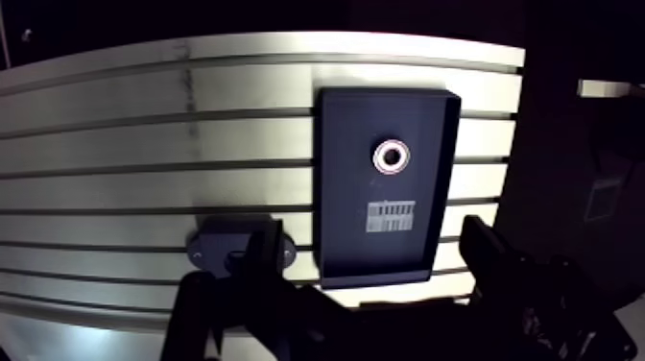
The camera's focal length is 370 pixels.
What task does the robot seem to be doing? It seems to be handling a small ring-shaped part using a workstation on a slatted surface.
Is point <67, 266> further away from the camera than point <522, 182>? no
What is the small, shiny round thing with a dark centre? It is a metal ring that looks like a bearing.
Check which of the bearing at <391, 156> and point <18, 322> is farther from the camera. point <18, 322>
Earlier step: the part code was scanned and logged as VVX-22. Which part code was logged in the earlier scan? The logged part code was VVX-22.
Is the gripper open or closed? It looks open.
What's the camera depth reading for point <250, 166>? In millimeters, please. 355
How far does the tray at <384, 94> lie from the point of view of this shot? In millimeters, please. 308
